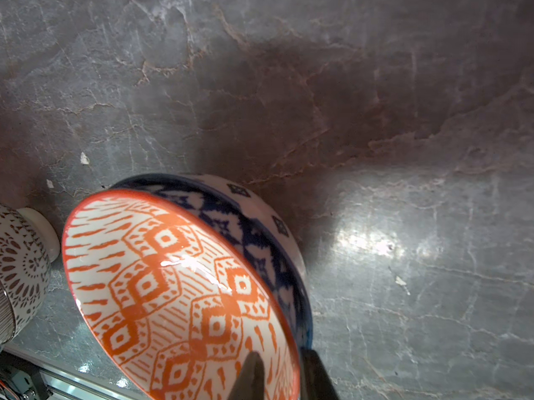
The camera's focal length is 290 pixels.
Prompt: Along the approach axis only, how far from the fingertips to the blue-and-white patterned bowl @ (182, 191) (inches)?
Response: 0.9 in

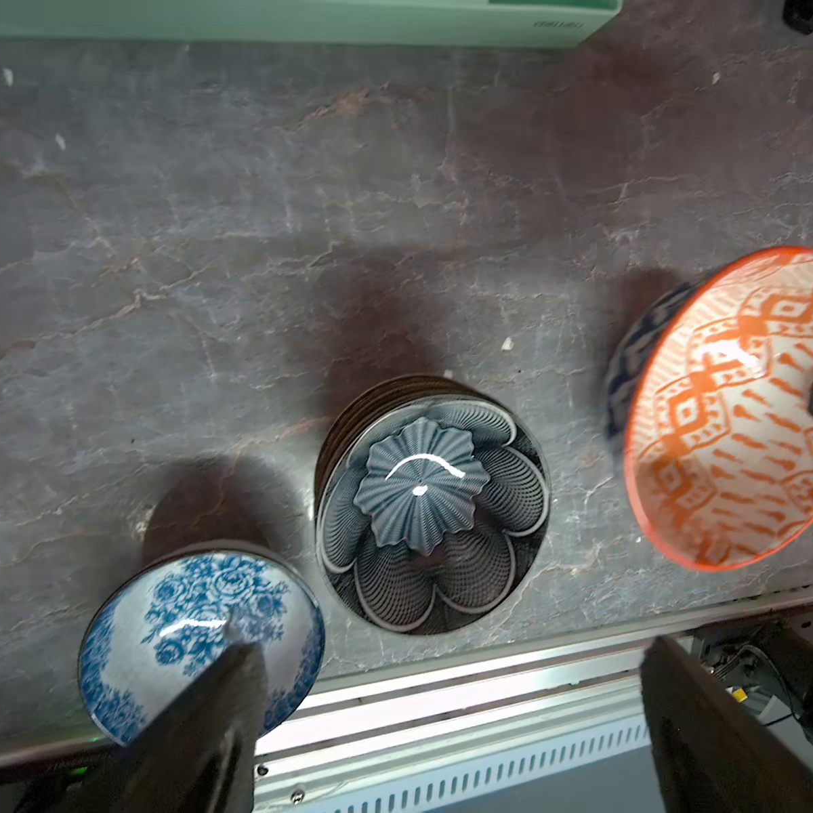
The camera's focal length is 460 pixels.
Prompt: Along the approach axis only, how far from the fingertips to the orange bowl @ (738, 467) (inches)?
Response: 4.6 in

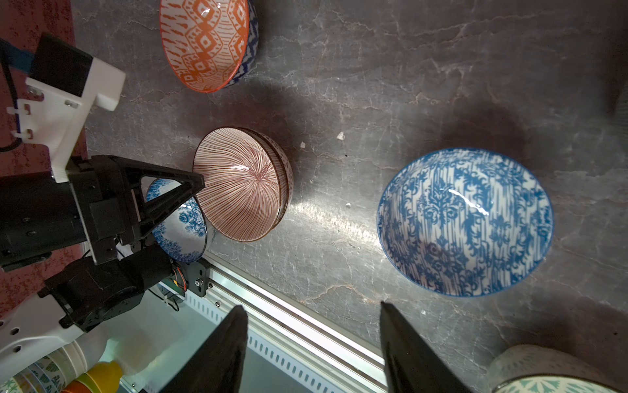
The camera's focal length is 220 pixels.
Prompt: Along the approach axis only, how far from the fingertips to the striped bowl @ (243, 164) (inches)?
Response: 7.5 in

